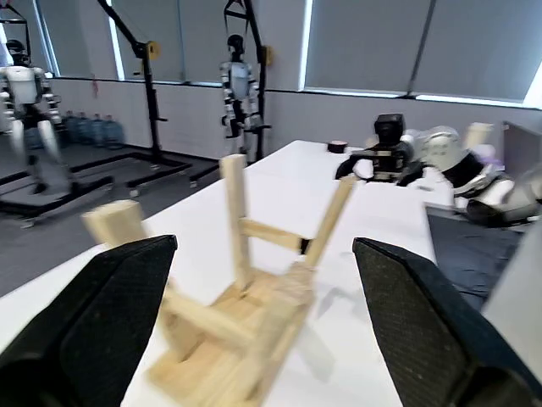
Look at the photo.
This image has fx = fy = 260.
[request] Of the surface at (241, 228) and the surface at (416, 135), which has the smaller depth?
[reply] surface at (241, 228)
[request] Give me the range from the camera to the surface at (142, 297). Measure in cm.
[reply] 7.7
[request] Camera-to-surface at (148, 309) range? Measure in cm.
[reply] 8.1
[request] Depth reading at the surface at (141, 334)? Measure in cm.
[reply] 7.6
